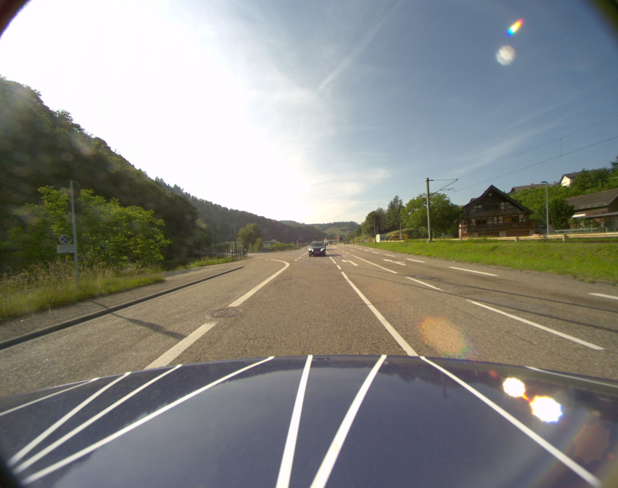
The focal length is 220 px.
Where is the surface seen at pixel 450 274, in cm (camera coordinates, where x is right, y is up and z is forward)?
(653, -142, 994)

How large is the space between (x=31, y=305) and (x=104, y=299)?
153cm

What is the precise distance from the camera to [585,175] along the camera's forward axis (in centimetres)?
6493

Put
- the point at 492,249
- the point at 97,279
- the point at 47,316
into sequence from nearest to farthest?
the point at 47,316 → the point at 97,279 → the point at 492,249

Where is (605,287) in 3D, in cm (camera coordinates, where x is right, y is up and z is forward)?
(890, -130, 644)

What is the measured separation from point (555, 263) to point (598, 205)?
32.4 meters

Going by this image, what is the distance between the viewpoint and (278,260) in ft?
69.7

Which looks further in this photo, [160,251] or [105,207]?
[160,251]

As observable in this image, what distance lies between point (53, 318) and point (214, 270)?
9.37 metres

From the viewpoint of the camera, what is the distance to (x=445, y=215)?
49816 mm

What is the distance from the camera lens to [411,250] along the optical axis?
23.5 m

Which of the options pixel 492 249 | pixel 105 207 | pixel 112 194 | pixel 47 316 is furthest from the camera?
pixel 112 194

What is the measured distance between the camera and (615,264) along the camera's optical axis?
807 cm

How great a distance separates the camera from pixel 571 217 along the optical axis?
28737 millimetres

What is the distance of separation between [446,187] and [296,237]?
112 ft

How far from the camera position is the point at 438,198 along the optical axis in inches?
2009

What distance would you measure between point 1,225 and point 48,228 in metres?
47.1

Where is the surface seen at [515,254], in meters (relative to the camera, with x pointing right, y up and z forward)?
(11.65, -0.60, 12.17)

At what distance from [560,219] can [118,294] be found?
151ft

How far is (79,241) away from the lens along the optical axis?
1568 centimetres

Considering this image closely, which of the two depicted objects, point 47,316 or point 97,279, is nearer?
point 47,316

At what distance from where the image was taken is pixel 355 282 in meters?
8.63

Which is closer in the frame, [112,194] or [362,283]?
[362,283]
